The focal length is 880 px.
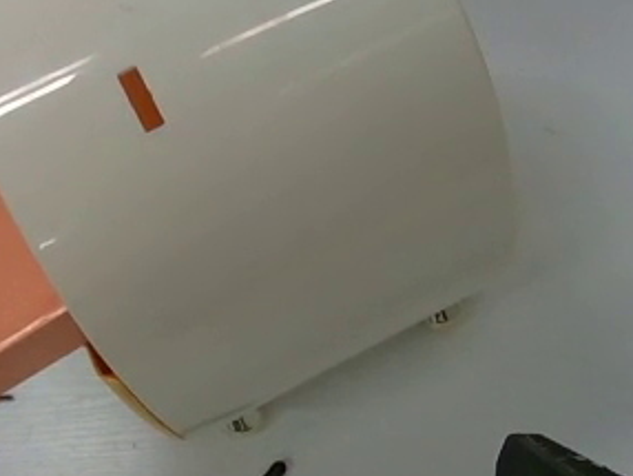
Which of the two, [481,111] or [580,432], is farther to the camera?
[580,432]

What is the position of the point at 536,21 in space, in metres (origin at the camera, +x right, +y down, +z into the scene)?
(0.135, -0.132, 0.568)

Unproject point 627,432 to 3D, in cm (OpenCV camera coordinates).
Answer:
(15.3, 9.7, 43.7)

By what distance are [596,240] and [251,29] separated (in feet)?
0.887

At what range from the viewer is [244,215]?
0.986ft

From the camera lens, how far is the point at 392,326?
381mm

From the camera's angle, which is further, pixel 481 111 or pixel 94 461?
pixel 94 461

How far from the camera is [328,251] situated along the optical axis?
319mm

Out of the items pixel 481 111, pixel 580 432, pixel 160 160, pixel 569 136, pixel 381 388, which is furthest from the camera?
pixel 569 136

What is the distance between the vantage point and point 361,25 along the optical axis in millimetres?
295

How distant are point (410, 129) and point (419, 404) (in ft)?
0.673

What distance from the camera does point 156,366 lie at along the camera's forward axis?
316 millimetres

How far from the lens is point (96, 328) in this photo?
0.298m

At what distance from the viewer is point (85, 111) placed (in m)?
0.289

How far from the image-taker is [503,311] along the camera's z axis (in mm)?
481

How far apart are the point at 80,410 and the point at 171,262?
246mm

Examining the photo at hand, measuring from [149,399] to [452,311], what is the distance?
213 millimetres

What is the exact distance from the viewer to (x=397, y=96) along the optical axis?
30.0 cm

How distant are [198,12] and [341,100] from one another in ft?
0.184

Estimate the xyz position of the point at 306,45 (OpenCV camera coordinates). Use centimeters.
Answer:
(-0.4, -6.2, 29.4)

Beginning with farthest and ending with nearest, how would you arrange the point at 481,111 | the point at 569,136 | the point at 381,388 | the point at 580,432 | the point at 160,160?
1. the point at 569,136
2. the point at 381,388
3. the point at 580,432
4. the point at 481,111
5. the point at 160,160

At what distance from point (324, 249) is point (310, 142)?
4.1 centimetres
